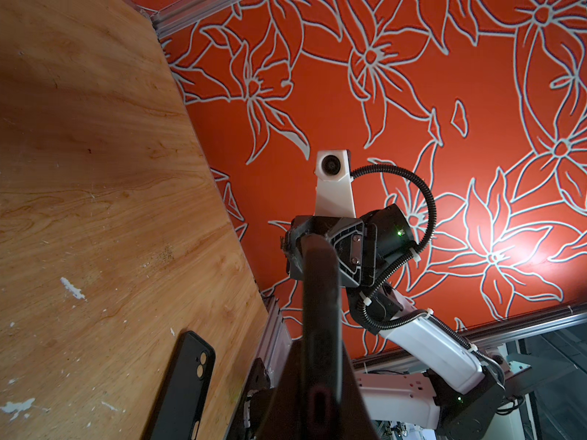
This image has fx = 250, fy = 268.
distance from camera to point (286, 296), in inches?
30.4 in.

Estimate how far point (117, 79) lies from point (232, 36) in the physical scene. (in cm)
32.3 cm.

